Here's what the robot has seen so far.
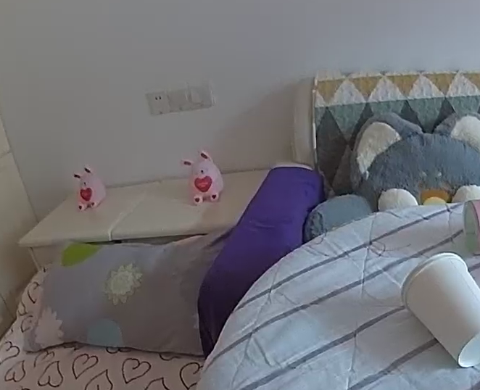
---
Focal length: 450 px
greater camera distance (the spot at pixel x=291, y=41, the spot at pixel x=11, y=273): The spot at pixel x=11, y=273
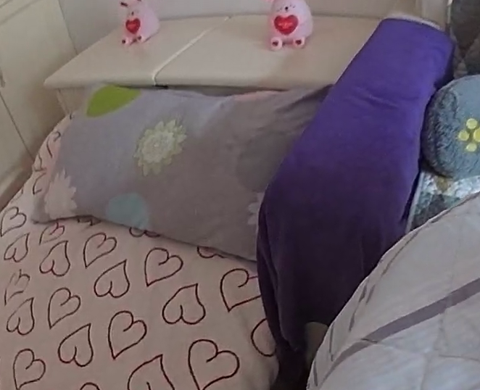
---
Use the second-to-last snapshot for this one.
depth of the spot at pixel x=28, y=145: 1.92 m
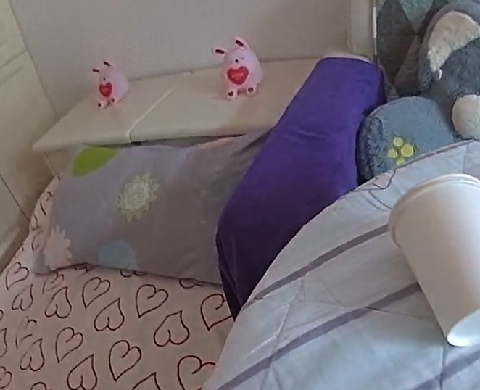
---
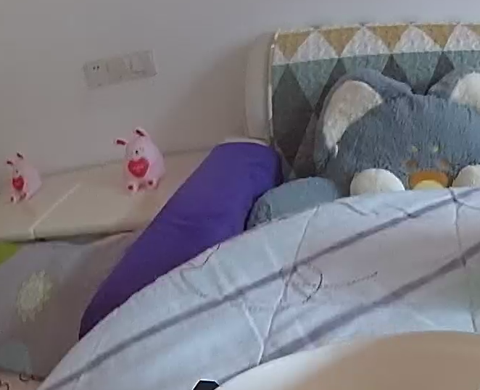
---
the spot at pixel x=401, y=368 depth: 0.10 m
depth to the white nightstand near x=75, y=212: 1.17 m
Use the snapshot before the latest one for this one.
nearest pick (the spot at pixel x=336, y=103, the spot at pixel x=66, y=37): The spot at pixel x=336, y=103
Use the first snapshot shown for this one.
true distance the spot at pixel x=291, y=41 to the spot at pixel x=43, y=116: 1.12 m
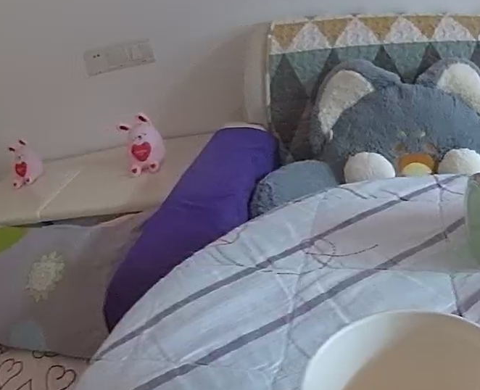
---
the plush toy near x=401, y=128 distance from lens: 0.83 m
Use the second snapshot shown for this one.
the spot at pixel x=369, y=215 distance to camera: 0.50 m
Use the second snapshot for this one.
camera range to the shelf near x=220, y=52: 1.13 m
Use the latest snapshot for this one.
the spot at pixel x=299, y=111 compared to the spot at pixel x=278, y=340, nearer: The spot at pixel x=278, y=340
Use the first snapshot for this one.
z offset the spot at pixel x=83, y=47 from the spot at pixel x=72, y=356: 0.46 m
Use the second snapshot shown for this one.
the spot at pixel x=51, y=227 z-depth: 1.04 m
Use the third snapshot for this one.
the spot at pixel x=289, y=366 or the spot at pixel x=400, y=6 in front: The spot at pixel x=289, y=366
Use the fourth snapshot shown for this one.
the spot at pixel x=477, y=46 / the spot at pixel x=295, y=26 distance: 0.46 m
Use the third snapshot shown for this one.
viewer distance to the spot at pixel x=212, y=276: 0.94 m
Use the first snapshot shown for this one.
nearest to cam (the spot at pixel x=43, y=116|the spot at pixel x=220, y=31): The spot at pixel x=220, y=31
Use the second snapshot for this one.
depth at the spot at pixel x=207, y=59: 1.11 m
